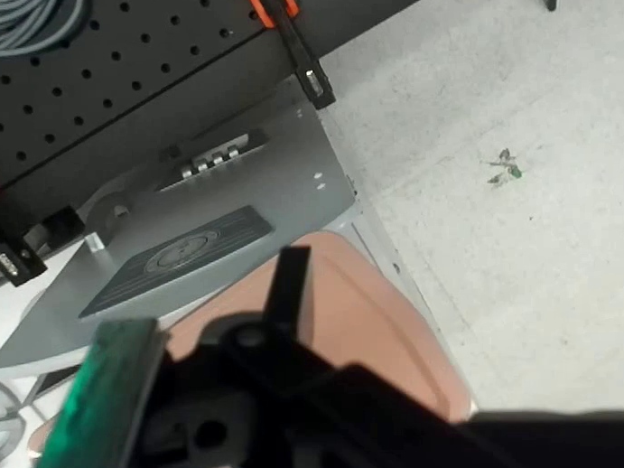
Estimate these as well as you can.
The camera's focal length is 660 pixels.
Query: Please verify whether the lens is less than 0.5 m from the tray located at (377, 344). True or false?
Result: true
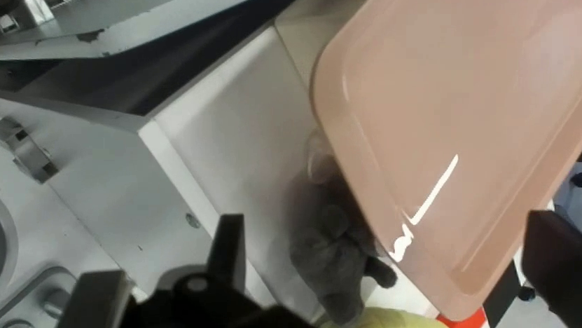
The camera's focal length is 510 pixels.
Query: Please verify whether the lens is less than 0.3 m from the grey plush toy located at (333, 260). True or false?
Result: true
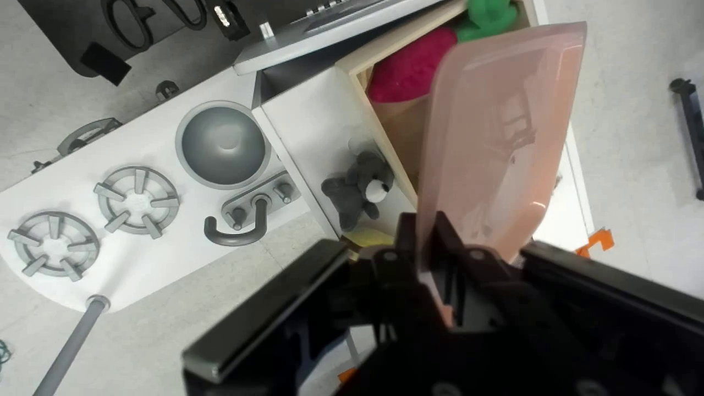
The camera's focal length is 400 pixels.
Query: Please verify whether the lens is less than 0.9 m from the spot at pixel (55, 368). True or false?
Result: true
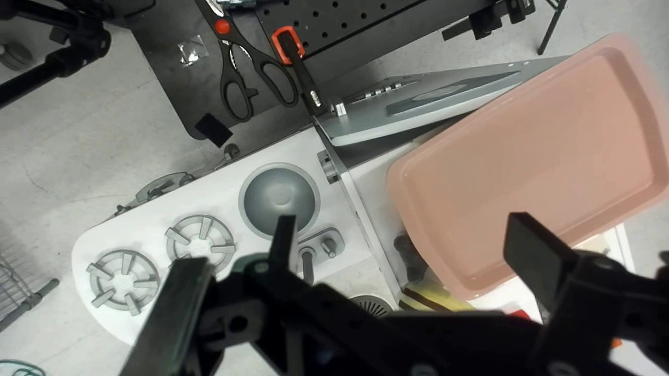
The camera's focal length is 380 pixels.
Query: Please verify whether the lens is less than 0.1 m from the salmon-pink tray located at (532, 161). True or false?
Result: false
